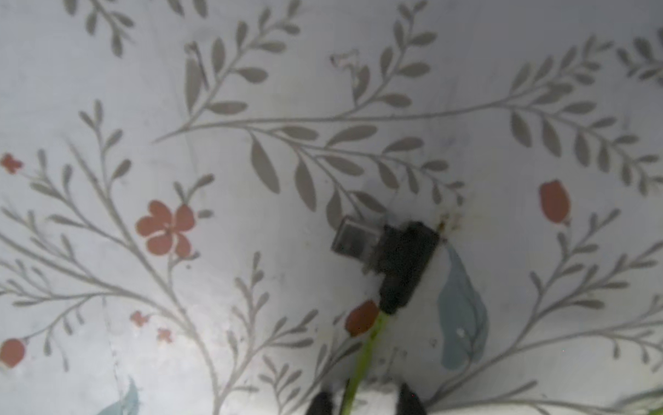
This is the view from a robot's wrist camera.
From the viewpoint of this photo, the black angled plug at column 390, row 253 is 81 millimeters away.
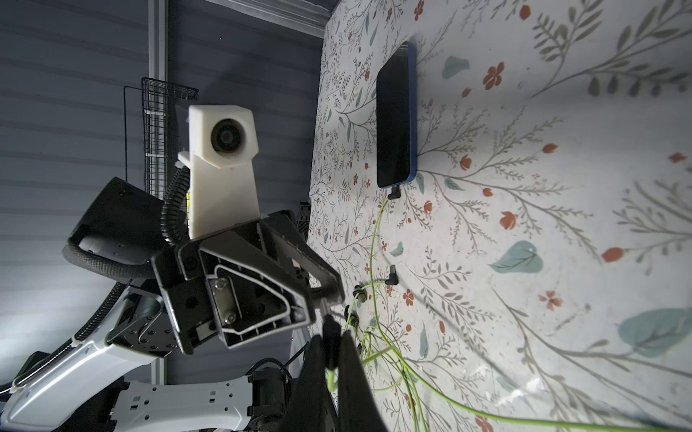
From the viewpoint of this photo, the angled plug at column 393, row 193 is 282 millimeters away.
